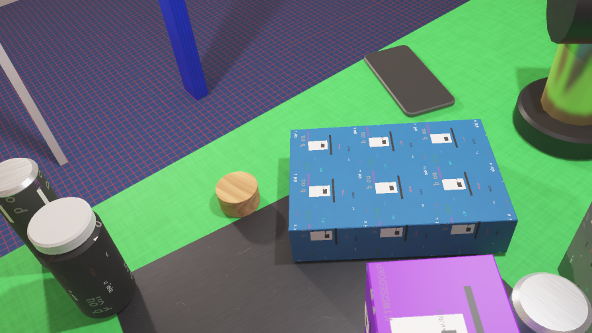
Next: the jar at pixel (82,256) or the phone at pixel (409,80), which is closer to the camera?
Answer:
the jar
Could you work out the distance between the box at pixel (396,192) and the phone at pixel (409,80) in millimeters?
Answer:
267 mm
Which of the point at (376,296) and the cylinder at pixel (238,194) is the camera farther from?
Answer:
the cylinder at pixel (238,194)
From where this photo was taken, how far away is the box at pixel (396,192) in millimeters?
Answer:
546 mm
